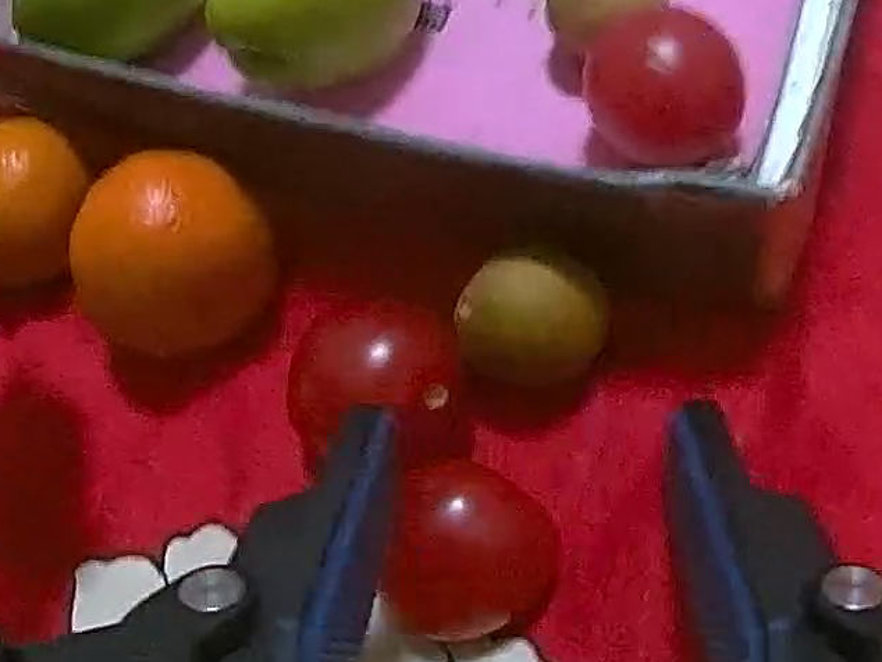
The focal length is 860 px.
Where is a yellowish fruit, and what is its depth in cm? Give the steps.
Position in the image: (530, 315)
Endpoints: (457, 307), (607, 328)
Apparent size = √((607 - 457)² + (328 - 307)²) = 151 px
Physical size ≈ 2.5 cm
Depth = focal length · physical size / apparent size = 860 · 2.5 / 151 = 14.2 cm
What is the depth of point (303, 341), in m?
0.143
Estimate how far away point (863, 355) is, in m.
0.133
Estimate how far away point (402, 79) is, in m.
0.181
